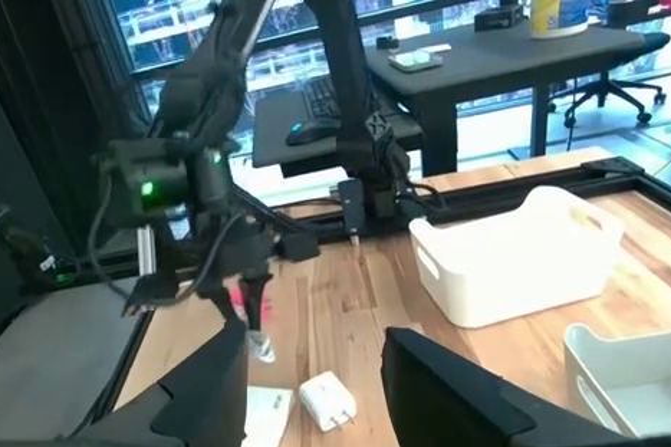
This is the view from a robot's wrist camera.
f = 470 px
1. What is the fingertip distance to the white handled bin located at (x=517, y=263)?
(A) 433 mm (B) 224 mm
(A) 433 mm
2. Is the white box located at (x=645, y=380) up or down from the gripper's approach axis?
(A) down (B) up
(A) down
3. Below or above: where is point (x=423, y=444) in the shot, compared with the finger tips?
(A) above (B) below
(B) below
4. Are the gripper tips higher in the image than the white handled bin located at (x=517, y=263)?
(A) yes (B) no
(B) no
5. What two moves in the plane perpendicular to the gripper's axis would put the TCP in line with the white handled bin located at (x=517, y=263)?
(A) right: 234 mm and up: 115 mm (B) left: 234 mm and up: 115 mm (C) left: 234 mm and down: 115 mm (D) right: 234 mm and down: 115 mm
(D) right: 234 mm and down: 115 mm
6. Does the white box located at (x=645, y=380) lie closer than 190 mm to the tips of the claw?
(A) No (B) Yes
(A) No
